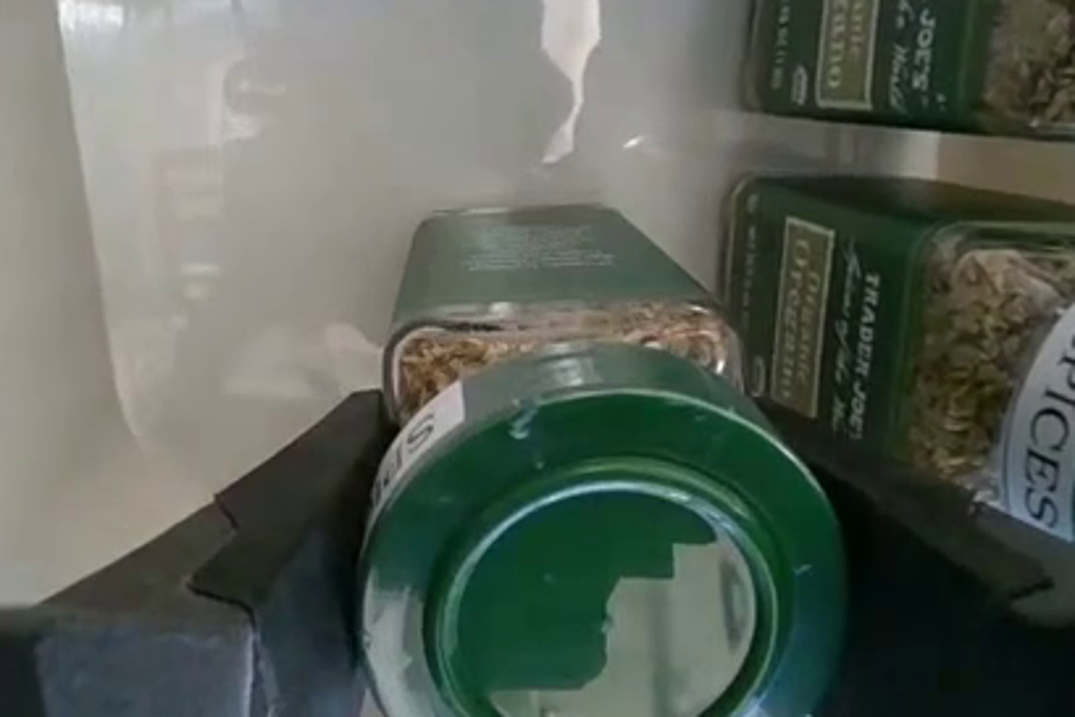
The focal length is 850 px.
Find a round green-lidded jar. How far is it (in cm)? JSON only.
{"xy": [600, 568], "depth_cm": 7.5}
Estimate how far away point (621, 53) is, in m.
0.173
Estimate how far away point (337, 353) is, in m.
0.178
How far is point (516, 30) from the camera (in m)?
0.170
